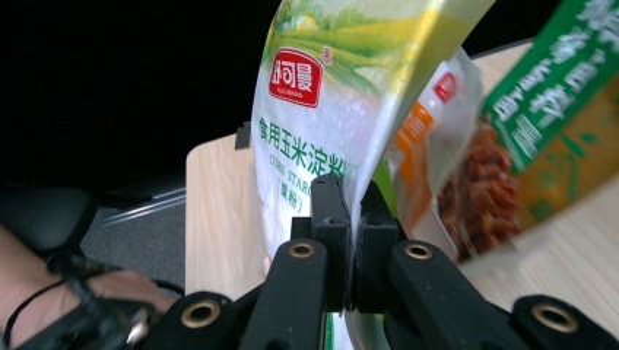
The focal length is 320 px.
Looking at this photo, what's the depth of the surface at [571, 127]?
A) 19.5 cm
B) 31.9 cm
A
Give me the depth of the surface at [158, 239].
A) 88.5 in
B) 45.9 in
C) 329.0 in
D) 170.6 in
B
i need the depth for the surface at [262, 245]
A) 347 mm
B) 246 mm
A
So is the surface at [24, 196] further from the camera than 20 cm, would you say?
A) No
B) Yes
B
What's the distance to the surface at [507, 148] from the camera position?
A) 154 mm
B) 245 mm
B
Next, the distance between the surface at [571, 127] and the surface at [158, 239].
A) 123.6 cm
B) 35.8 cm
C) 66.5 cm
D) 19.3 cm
A
